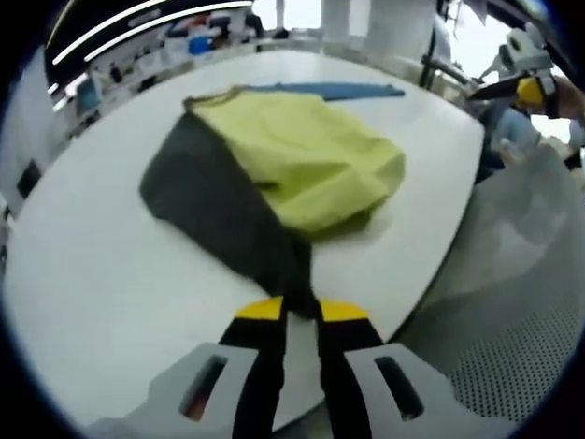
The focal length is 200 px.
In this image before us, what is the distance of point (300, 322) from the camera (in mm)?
127

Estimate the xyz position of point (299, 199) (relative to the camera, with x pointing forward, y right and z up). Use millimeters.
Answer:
(161, 6, 16)

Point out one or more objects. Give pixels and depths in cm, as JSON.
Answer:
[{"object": "blue sleeve", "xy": [334, 90], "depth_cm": 38.1}, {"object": "grey sleeve", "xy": [221, 216], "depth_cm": 16.4}]

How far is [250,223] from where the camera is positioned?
156mm

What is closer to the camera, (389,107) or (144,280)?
(144,280)

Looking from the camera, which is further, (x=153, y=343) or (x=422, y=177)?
(x=422, y=177)

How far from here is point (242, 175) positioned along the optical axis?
0.608 ft

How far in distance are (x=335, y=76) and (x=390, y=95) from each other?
18.5cm

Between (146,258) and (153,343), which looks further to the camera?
(146,258)

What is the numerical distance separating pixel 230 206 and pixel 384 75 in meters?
0.78

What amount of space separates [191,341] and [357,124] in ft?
1.05

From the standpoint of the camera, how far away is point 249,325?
79mm

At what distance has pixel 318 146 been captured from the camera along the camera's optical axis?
0.23 meters

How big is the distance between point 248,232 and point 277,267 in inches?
1.46

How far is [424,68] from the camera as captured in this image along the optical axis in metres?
0.58

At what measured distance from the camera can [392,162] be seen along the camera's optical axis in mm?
198

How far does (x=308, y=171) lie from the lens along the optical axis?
0.17 m

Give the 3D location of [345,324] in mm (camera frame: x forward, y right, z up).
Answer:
(79, 23, -48)
